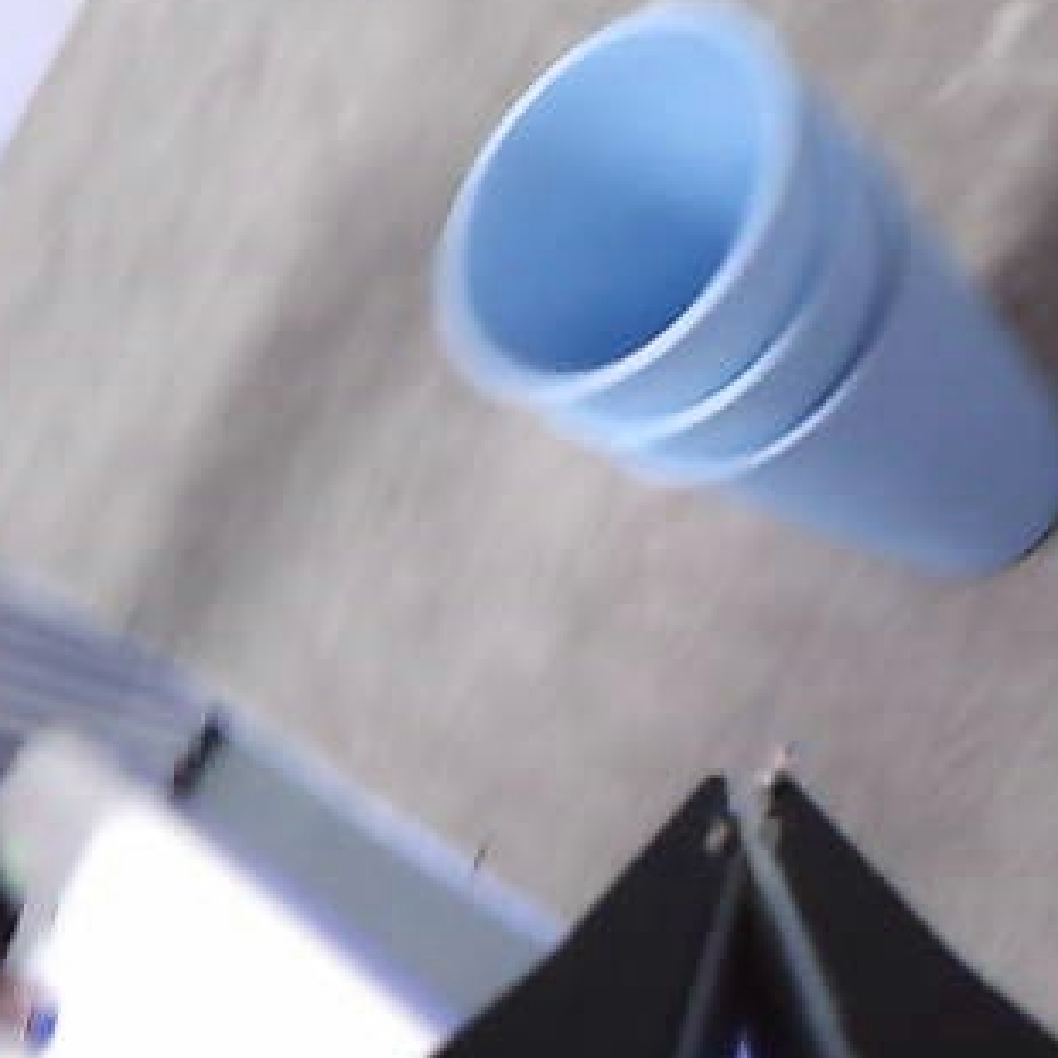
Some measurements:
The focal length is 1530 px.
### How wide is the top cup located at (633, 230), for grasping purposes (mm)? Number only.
82

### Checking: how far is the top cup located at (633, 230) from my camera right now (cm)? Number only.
33.5

